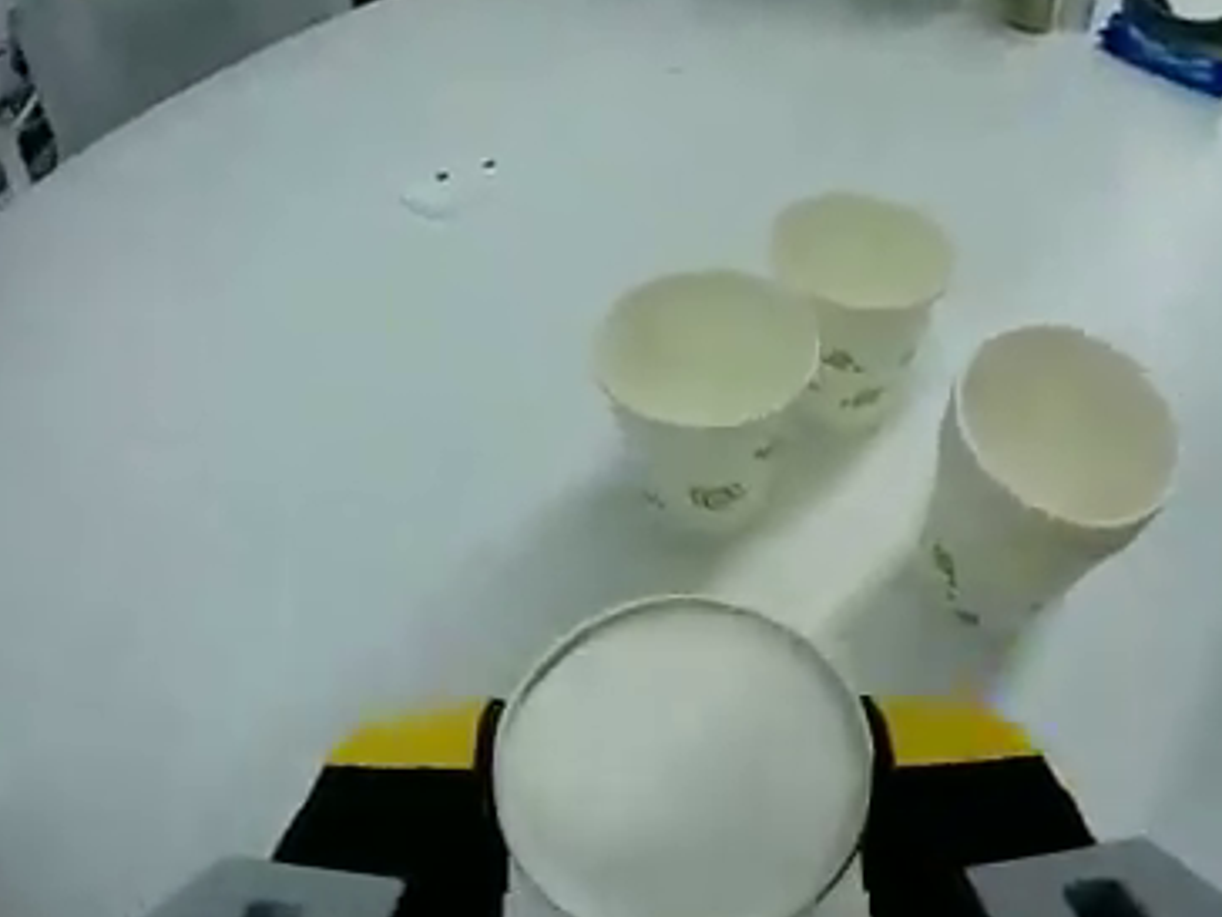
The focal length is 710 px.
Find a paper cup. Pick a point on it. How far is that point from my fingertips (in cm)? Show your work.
Where the fingertips would meet: pixel (662, 649), depth ≈ 12.4 cm
Paper cup: pixel (861, 256), depth ≈ 26.0 cm
Ahead = object depth - fingertip depth = 26.0 - 12.4 = 13.6 cm
Right of the fingertips ≈ 7.2 cm
Down from the fingertips ≈ -9.5 cm
Distance = sqrt(ahead^2 + right^2 + down^2) = sqrt(13.6^2 + 7.2^2 + (-9.5)^2) = 18.1 cm
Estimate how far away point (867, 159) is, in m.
0.467
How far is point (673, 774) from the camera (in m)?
0.084
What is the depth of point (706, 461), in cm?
22.3
